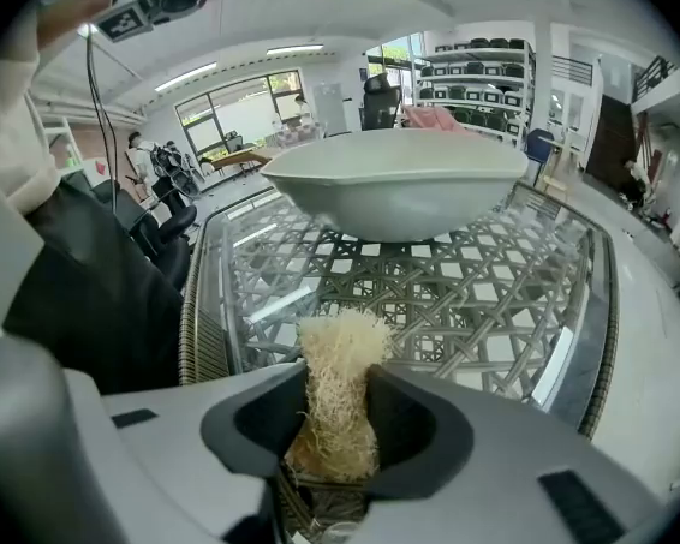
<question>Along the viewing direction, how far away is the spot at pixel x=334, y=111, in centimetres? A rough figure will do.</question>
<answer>431 centimetres.</answer>
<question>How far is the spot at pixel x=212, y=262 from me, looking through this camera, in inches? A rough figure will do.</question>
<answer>11 inches.</answer>
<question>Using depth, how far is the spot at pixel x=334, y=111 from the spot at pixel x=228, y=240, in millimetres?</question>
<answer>6114 millimetres.</answer>
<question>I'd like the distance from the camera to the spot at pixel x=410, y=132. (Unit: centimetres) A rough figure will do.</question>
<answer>40 centimetres.</answer>
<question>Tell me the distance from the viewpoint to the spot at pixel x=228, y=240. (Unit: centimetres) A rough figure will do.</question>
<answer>31 centimetres.</answer>
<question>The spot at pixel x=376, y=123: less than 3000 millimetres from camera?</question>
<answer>Yep.</answer>
